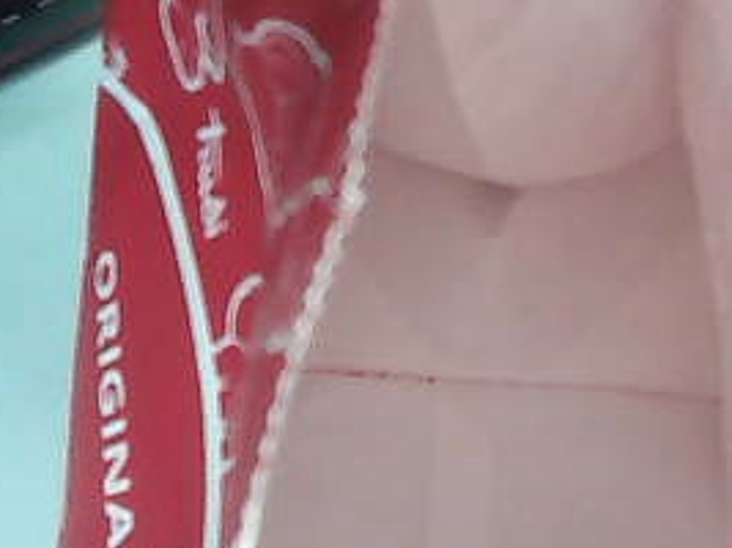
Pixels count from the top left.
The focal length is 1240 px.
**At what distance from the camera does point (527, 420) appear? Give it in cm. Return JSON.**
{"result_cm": 28.3}

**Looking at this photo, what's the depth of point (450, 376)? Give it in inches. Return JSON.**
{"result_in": 11.3}

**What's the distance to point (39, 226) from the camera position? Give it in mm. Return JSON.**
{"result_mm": 333}

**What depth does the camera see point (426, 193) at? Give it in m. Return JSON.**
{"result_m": 0.291}

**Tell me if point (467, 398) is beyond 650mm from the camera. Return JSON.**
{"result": false}

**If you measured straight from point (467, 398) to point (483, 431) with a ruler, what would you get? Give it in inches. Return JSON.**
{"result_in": 0.3}

